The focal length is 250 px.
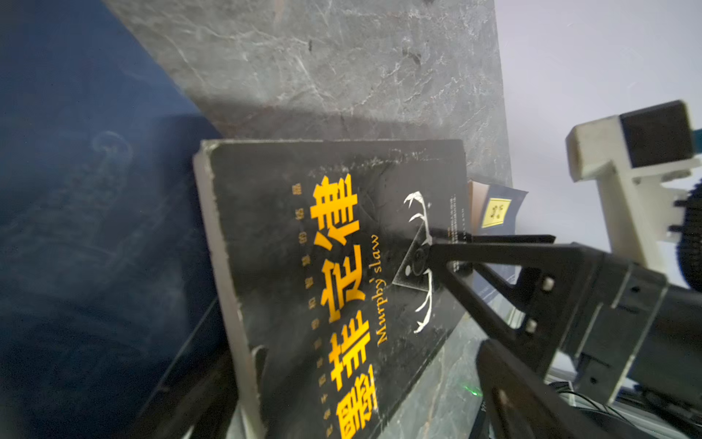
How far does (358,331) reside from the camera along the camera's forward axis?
4.50 inches

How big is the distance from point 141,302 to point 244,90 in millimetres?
79

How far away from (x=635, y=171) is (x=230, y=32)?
211 millimetres

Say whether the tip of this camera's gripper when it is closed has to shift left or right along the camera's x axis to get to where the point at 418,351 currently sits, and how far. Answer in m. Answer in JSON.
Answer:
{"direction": "right", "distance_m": 0.041}

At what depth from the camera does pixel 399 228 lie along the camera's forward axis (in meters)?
0.14

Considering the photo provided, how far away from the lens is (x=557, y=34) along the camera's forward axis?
0.35 m

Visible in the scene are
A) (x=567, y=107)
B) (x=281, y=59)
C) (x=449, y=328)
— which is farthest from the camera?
(x=567, y=107)

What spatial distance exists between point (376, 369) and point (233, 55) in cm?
14.8

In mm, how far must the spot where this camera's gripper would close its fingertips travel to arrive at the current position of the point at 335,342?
12

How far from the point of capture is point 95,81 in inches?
2.11

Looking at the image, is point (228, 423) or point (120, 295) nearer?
point (120, 295)

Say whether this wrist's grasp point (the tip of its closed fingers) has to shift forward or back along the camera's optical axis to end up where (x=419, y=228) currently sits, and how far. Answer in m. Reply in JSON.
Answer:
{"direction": "forward", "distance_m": 0.063}

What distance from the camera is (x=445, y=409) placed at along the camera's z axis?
226mm

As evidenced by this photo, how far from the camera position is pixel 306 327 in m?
0.09

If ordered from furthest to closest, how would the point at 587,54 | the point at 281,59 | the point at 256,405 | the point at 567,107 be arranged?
the point at 567,107
the point at 587,54
the point at 281,59
the point at 256,405

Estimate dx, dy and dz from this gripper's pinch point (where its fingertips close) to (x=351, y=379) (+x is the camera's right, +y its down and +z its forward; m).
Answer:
(-0.001, 0.018, 0.017)

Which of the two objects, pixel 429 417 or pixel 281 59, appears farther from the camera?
pixel 429 417

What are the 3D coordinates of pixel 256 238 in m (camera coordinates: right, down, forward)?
(-0.030, 0.006, 0.076)

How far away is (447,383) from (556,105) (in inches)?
16.09

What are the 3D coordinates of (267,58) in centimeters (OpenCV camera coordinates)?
(-3.9, -6.5, 10.8)

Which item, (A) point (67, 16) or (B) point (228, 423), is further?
(B) point (228, 423)

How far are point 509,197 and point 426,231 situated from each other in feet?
0.67

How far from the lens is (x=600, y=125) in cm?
14.5

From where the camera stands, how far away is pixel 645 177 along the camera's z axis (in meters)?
0.13

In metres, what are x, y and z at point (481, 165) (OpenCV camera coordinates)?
(0.155, -0.058, 0.303)

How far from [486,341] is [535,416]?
0.086ft

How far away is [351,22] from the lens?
145 millimetres
